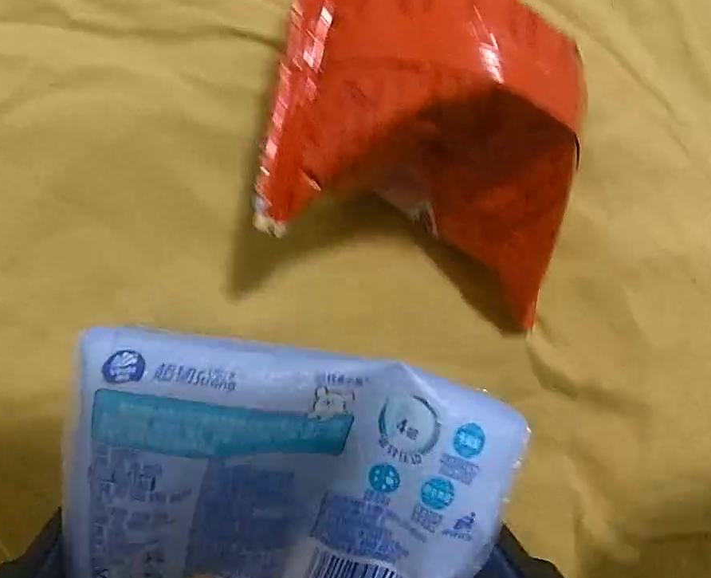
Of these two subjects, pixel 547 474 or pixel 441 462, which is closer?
pixel 441 462

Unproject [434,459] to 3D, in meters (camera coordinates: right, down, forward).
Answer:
(0.014, 0.028, 0.077)

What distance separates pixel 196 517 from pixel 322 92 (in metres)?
0.075

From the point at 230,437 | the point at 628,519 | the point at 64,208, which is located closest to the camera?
the point at 230,437

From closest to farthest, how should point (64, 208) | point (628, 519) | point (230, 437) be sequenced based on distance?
point (230, 437), point (64, 208), point (628, 519)

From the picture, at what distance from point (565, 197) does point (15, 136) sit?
0.408ft

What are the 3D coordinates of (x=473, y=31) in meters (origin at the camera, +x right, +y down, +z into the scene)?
(0.023, -0.047, 0.079)

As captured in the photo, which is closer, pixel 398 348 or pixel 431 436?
pixel 431 436

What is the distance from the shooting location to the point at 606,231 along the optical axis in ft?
0.407

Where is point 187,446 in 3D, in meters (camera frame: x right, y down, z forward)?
(-0.026, 0.024, 0.069)

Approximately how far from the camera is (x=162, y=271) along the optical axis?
100mm

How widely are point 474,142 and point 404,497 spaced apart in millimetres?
65

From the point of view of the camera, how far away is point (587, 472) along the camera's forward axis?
11.7 cm

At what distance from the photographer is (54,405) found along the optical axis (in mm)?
90

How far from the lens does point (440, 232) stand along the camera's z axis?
0.356 ft

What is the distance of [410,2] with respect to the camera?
7.9cm

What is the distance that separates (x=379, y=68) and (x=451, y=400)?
56 millimetres

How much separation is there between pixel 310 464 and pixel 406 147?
0.190 ft

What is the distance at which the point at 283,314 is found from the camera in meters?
0.104

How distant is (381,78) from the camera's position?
7.7 centimetres

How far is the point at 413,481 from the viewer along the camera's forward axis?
77 millimetres

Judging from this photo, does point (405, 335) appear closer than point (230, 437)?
No

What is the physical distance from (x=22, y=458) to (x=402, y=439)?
8.4cm
